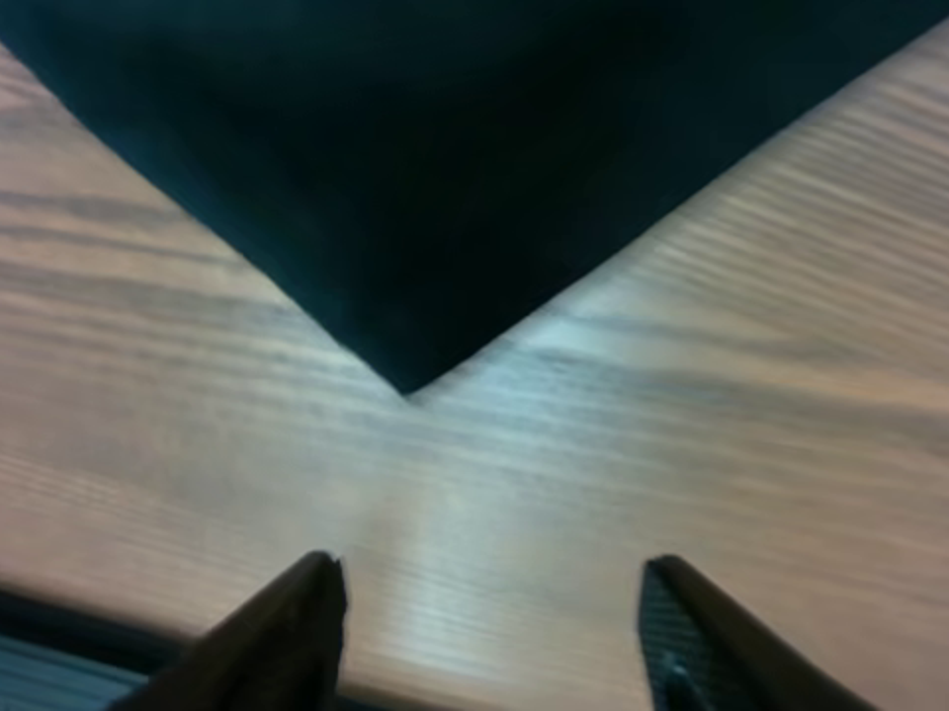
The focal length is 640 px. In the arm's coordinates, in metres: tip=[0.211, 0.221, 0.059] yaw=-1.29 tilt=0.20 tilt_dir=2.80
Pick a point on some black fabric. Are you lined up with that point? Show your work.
Black fabric: pixel (428, 149)
Going straight down, the gripper lands at: (527, 333)
Gap right in the picture: about -0.022 m
Gap up in the picture: about 0.043 m
Picture right, in the arm's axes = (cos(yaw), sin(yaw)) = (cos(-1.29), sin(-1.29)) = (0.277, -0.961)
Picture up, in the arm's axes = (-sin(yaw), cos(yaw)) = (0.961, 0.277)
Move = gap right * picture right + gap up * picture up = -0.022 * (0.277, -0.961) + 0.043 * (0.961, 0.277) = (0.035, 0.033) m
New position = tip + move = (0.211, 0.221) + (0.035, 0.033) = (0.246, 0.254) m
Length of the move = sqrt(0.035^2 + 0.033^2) = 0.048 m
Lined up (within 0.02 m)? 0.048 >= 0.02, so no
